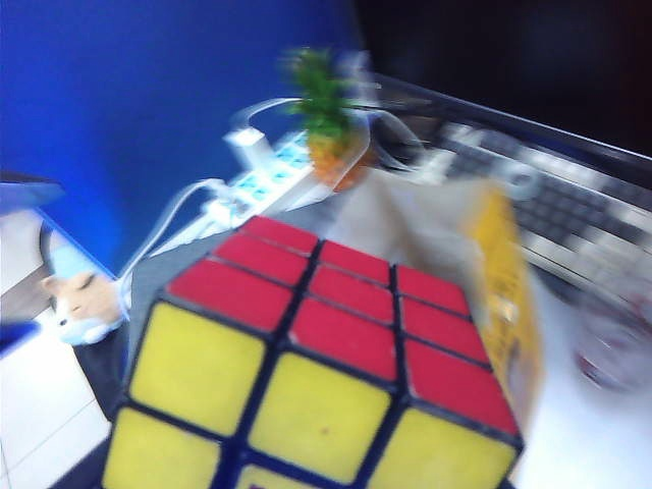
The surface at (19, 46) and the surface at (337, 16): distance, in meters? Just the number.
0.484
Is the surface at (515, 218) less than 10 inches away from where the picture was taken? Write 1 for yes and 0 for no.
0
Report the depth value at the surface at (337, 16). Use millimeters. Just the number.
792
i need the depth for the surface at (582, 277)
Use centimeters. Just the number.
49.4
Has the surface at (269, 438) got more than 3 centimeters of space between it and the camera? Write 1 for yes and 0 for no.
1
